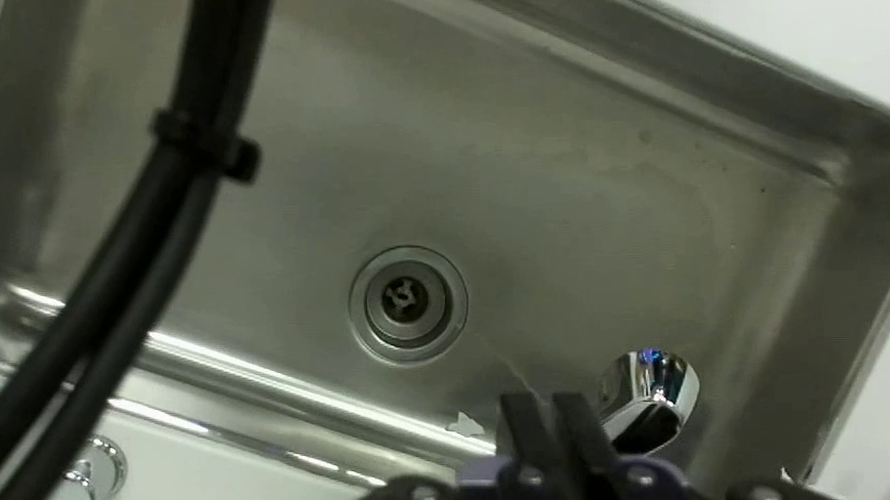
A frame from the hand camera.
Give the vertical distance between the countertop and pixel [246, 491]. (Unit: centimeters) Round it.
0 cm

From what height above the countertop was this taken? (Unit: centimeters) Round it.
57 cm

